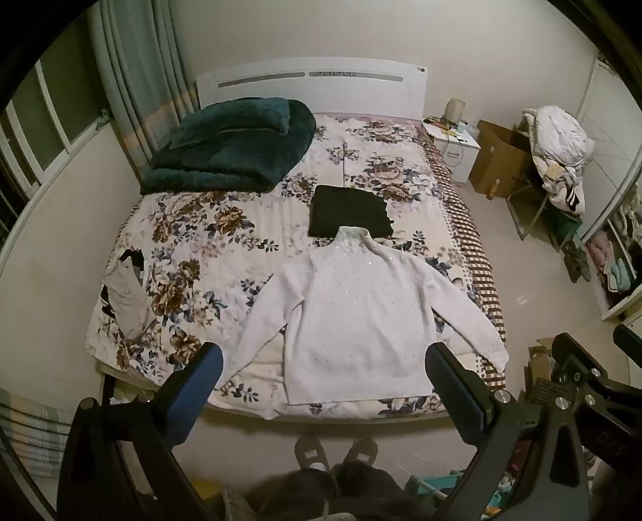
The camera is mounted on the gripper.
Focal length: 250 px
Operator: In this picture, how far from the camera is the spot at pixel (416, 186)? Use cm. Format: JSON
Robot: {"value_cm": 105.0}
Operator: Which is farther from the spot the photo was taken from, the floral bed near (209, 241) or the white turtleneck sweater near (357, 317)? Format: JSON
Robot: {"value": "floral bed"}
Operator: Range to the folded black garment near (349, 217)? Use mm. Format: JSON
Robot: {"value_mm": 907}
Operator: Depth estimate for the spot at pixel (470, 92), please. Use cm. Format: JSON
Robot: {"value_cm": 130.5}
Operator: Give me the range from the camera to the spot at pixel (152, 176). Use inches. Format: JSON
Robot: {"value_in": 39.5}
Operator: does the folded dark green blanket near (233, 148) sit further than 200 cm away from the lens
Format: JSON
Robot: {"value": false}
